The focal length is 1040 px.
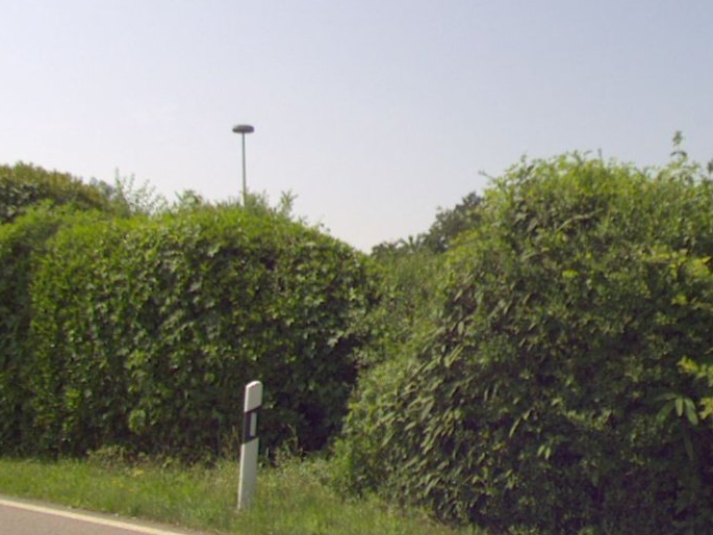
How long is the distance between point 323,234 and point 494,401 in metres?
4.14

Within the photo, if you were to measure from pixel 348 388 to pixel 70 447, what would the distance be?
11.8ft

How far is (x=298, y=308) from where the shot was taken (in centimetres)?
973

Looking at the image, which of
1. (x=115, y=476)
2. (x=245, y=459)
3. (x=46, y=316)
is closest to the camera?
(x=245, y=459)

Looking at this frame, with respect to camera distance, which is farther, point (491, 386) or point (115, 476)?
point (115, 476)

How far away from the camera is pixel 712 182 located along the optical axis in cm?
636

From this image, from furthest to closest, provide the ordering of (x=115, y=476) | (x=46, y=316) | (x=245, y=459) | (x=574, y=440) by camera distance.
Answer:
(x=46, y=316) > (x=115, y=476) > (x=245, y=459) > (x=574, y=440)

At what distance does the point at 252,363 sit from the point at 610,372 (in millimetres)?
4297

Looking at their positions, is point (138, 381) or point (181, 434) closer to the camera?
point (138, 381)

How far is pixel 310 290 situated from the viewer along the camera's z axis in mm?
9833

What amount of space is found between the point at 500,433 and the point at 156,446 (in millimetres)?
4676

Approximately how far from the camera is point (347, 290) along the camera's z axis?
9866mm

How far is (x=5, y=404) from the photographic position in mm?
11890

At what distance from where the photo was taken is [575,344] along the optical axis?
21.0 feet

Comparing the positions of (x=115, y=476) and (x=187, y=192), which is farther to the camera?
(x=187, y=192)

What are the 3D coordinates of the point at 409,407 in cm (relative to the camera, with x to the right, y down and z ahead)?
(41, 105, 790)

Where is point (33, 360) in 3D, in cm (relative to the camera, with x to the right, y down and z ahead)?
(-351, 100, 1160)

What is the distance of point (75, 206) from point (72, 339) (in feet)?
7.82

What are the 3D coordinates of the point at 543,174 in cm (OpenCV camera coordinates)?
(138, -66, 759)

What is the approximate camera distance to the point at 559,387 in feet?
21.8

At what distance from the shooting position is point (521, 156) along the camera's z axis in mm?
7300

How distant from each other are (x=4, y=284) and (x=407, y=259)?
4782 mm

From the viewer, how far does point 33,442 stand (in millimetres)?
11611
